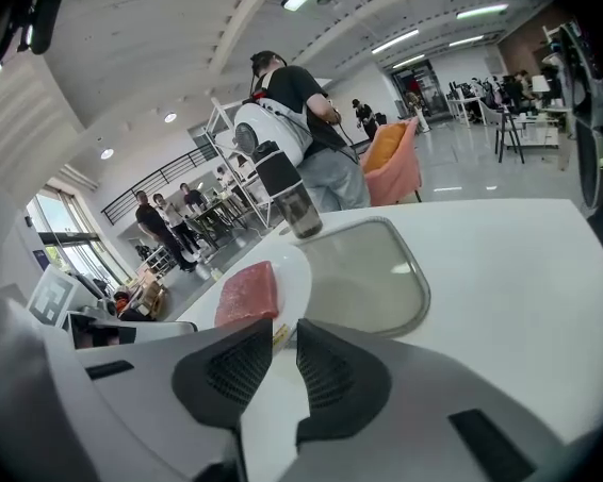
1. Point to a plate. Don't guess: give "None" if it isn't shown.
(293, 279)
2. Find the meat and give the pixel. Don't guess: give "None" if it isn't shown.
(248, 293)
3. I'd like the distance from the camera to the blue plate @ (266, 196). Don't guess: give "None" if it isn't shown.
None
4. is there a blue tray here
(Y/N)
N.
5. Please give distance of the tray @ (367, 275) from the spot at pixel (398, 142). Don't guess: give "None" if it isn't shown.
1345 mm.
